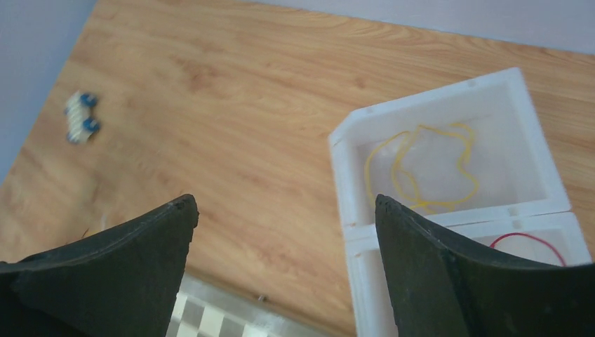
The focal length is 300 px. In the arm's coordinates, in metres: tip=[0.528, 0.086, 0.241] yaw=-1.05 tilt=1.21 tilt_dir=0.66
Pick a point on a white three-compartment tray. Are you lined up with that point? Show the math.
White three-compartment tray: pixel (484, 102)
Where the gripper would land if it went straight down: (351, 232)
Gap right in the image ≈ 0.133 m
Gap up in the image ≈ 0.111 m
Image right, in the arm's axes = (cos(yaw), sin(yaw)) = (cos(-1.05), sin(-1.05)) = (0.498, -0.867)
Image up, in the arm's axes = (-sin(yaw), cos(yaw)) = (0.867, 0.498)
Move = gap right · image right + gap up · image up = 0.133 · (0.498, -0.867) + 0.111 · (0.867, 0.498) = (0.162, -0.060) m
Goal = tip + move = (0.528, 0.086) + (0.162, -0.060) = (0.690, 0.026) m
Distance to move = √(0.162² + (-0.060)²) = 0.173 m
Lined up (within 0.02 m)? 0.173 ≥ 0.02, so no
